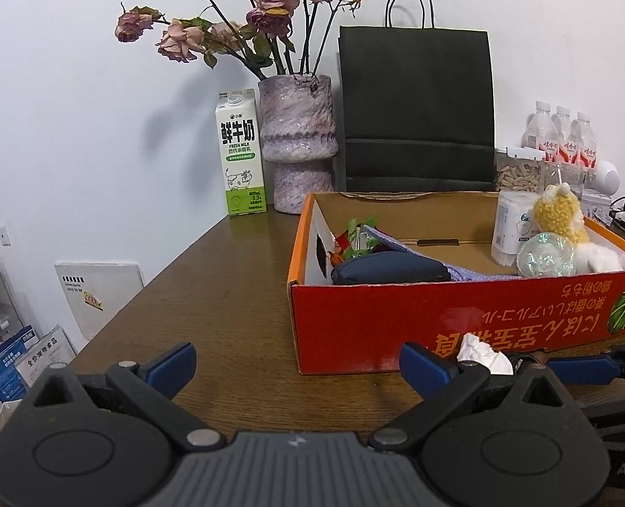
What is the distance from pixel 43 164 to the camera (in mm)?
724

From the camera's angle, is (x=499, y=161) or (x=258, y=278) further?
(x=499, y=161)

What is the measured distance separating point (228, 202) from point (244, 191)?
3.7 cm

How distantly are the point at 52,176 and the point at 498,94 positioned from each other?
1219 millimetres

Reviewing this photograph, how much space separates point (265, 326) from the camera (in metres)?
0.266

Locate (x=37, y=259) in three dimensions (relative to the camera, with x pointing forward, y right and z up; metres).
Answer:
(0.891, -1.053, -0.010)

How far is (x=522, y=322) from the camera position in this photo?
0.178m

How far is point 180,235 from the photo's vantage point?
75.1cm

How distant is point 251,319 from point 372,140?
362 millimetres

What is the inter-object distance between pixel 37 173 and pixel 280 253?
967 mm

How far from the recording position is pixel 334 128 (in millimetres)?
526

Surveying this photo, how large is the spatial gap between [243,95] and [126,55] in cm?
38.5

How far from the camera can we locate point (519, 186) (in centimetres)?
47.9

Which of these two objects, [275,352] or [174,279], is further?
[174,279]

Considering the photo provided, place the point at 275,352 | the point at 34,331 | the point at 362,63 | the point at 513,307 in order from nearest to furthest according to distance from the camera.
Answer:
the point at 513,307, the point at 275,352, the point at 362,63, the point at 34,331

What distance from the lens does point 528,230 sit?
0.303 meters

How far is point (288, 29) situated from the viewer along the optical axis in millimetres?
390

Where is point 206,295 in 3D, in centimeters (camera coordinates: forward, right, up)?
(32.1, -11.1, -4.3)

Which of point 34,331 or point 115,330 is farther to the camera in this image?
point 34,331

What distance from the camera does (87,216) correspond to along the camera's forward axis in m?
0.774

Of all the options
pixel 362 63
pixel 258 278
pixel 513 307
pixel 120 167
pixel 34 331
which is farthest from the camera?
pixel 34 331

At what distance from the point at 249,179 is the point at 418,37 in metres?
0.396

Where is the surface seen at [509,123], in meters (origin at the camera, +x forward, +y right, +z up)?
(0.533, 0.411, 0.272)
